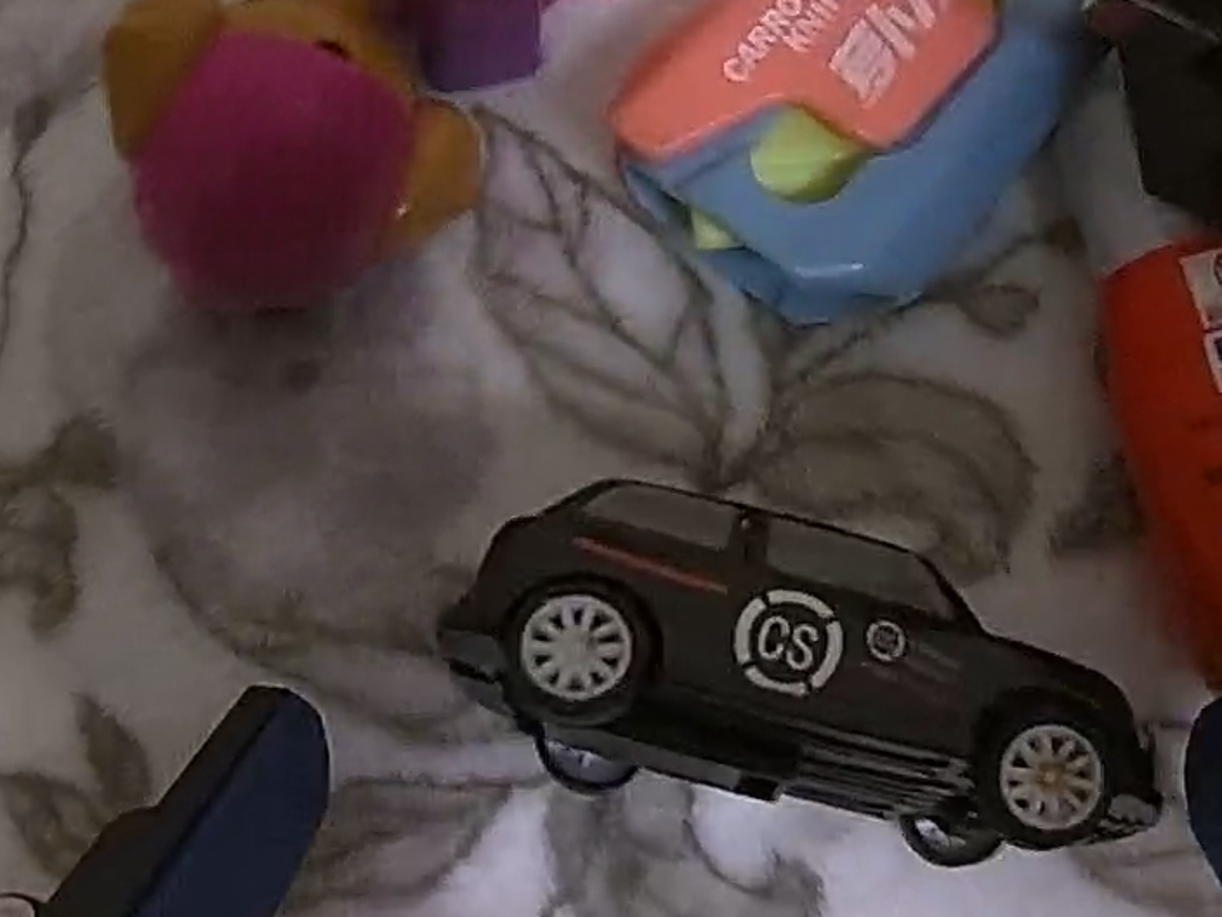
If the photo were rotated 360 degrees, which side would the orange-topped toy end up on, right or left? right
Compared with the orange-topped toy, does the black toy car have more room between it and the photo's bottom edge? no
